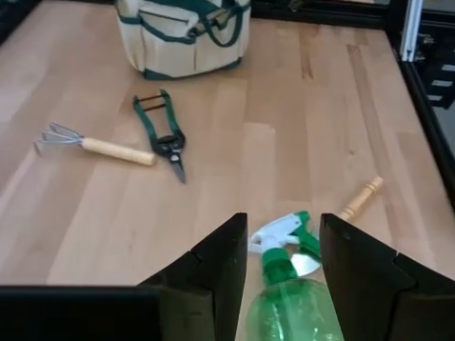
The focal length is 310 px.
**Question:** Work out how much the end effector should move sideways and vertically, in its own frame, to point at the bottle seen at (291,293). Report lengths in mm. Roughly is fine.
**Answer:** 23 millimeters right and 141 millimeters down

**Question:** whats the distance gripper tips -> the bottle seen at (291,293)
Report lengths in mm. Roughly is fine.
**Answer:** 191 millimeters

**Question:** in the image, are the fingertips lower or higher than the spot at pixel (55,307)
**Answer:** higher

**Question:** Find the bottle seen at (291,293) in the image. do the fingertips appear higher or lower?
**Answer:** higher

